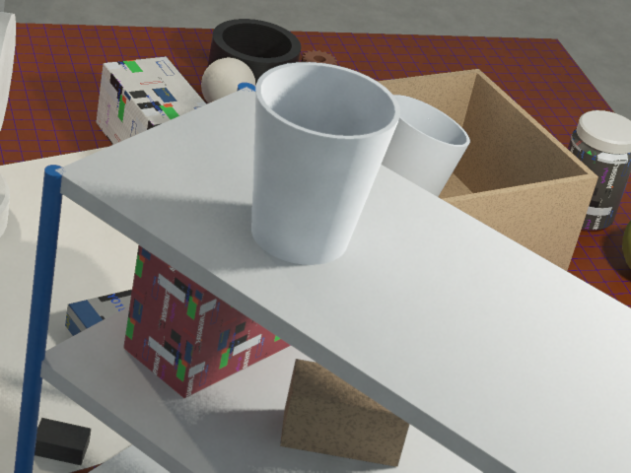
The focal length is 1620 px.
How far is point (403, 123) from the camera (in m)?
1.462
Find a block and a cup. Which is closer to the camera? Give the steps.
Block: pixel (62, 440), depth: about 122.3 cm
Cup: pixel (314, 167), depth: about 90.5 cm
Depths: 90.5 < 122.3
Closer to the camera: cup
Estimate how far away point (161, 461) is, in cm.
102.6
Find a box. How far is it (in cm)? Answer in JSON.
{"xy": [338, 419], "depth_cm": 102.7}
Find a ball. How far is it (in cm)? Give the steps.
Pixel: (225, 78)
Edges: (202, 86), (248, 67)
Apparent size = sqrt((248 - 202)^2 + (86 - 67)^2) = 50 px
Actual size: about 5.2 cm
Depth = focal length * actual size / apparent size = 1620 * 5.2 / 50 = 168.5 cm
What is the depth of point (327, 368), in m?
0.899
